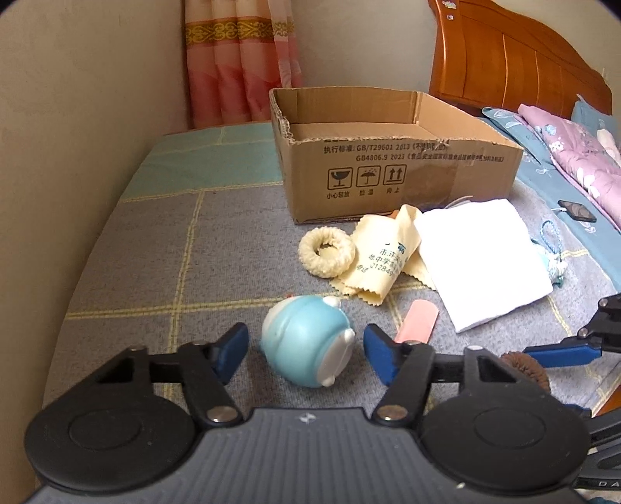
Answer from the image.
Tell me the distance between the camera and pixel (479, 114). Tell me briefly. -> About 38.7 inches from the camera.
Guess how far pixel (189, 388) is from the lens. Tell me briefly. -> That's 2.7 inches.
what is distance of pixel (377, 111) to the camera
Tell me briefly. -> Somewhere near 16.5 inches.
Verify: pixel (444, 225) has smaller depth from the camera than pixel (466, 184). -> yes
Give me the range from the camera to pixel (348, 294). Tell me briefly. -> Close to 7.6 inches.
Estimate how far from the lens pixel (184, 305) is. Tell me briefly. -> Close to 7.4 inches.
Now find how far pixel (466, 184) is from pixel (377, 111). Tell me briefly. -> That's roughly 9.6 inches.
